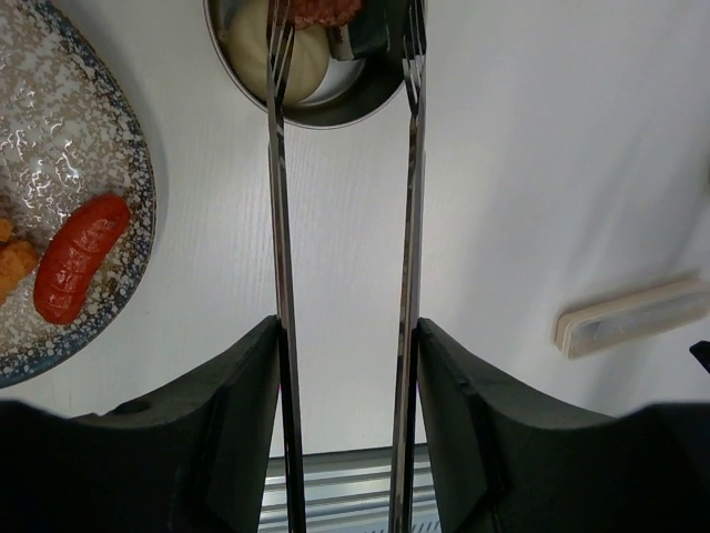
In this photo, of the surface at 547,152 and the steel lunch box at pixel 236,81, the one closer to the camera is the steel lunch box at pixel 236,81.
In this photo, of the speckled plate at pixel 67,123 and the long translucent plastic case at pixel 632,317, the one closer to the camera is the speckled plate.
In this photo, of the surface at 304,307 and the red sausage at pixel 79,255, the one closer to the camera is the red sausage at pixel 79,255.
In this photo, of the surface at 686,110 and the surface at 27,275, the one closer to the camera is the surface at 27,275.
